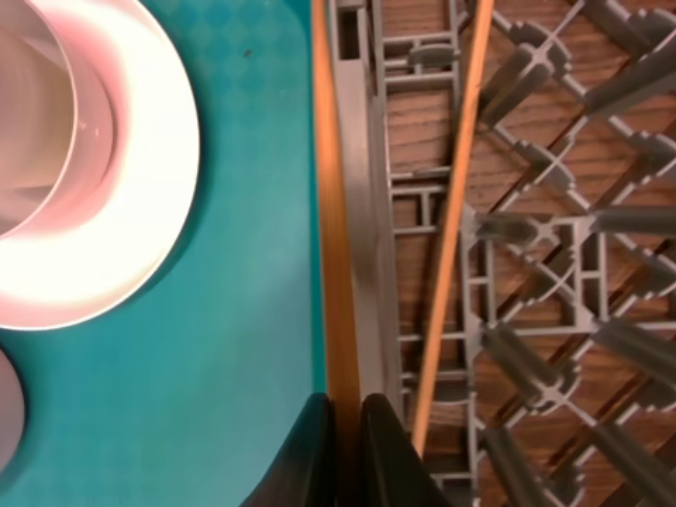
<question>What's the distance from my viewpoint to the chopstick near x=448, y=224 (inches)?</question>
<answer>Along the camera's viewing axis, the chopstick near x=448, y=224 is 8.3 inches out.</answer>
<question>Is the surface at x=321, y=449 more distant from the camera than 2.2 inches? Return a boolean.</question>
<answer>true</answer>
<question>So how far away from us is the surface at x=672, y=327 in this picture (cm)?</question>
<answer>Relative to the camera, the surface at x=672, y=327 sits at a depth of 21.0 centimetres.</answer>
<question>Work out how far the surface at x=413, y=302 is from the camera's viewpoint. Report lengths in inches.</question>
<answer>Seen from the camera, the surface at x=413, y=302 lies at a depth of 9.2 inches.</answer>
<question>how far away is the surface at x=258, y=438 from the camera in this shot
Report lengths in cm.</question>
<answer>From the viewpoint of this photo, the surface at x=258, y=438 is 24.7 centimetres away.</answer>
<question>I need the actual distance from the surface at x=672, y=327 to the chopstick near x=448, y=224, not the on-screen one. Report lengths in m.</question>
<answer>Taking depth into account, the surface at x=672, y=327 and the chopstick near x=448, y=224 are 0.116 metres apart.</answer>
